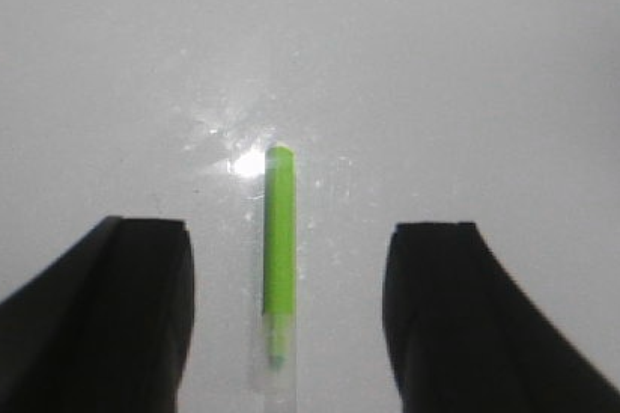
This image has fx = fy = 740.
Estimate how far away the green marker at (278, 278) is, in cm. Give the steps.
True size ~ 12.6 cm
Opposite edges: (278, 145), (278, 392)
Apparent size = 392 - 145 = 247 px
Distance = focal length * true size / apparent size = 740 * 12.6 / 247 = 37.7 cm
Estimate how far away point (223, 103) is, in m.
0.445
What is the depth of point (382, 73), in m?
0.452
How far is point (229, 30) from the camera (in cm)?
47.7
